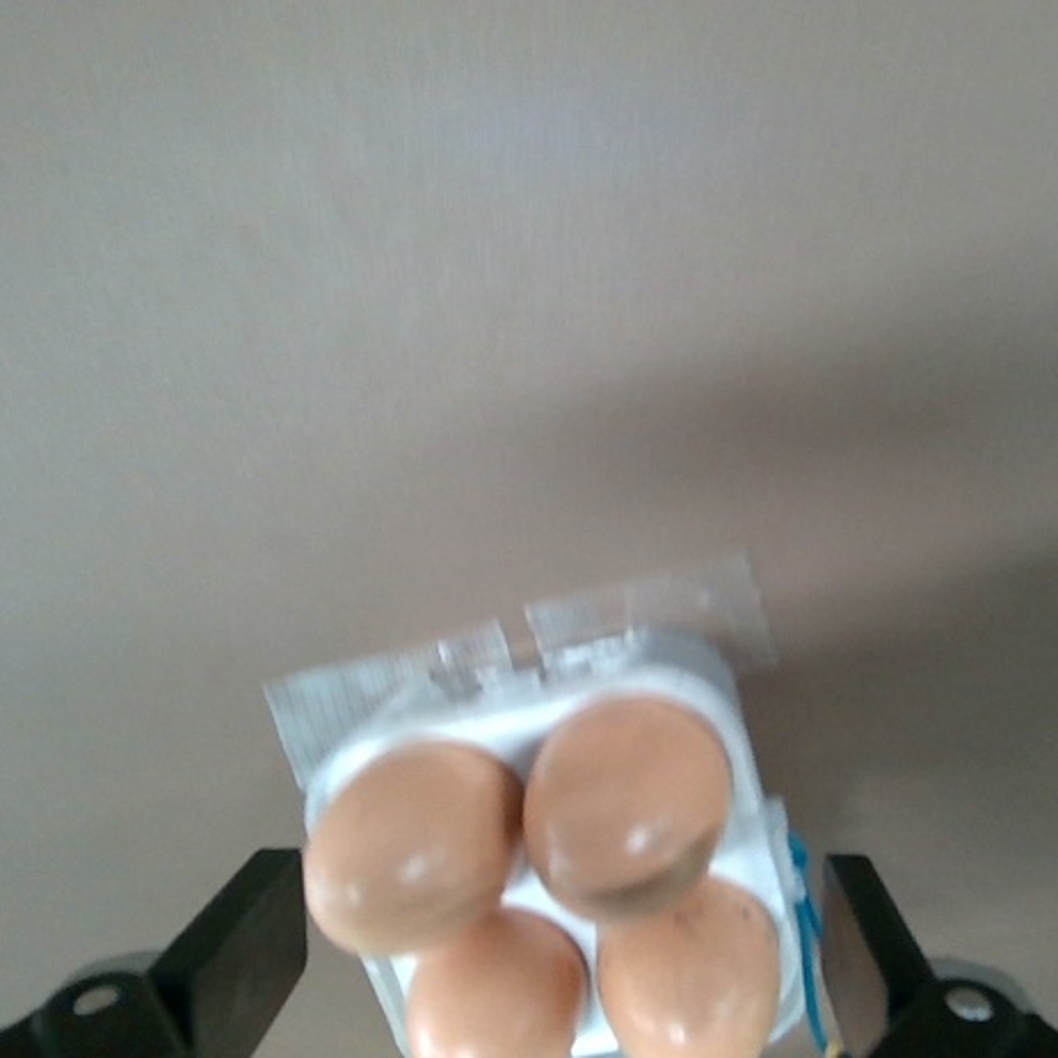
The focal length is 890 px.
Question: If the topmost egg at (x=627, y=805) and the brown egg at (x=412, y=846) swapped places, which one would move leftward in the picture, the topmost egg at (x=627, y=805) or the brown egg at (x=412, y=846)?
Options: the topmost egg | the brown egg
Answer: the topmost egg

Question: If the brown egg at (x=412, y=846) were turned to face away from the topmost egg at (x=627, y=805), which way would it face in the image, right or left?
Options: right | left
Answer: left

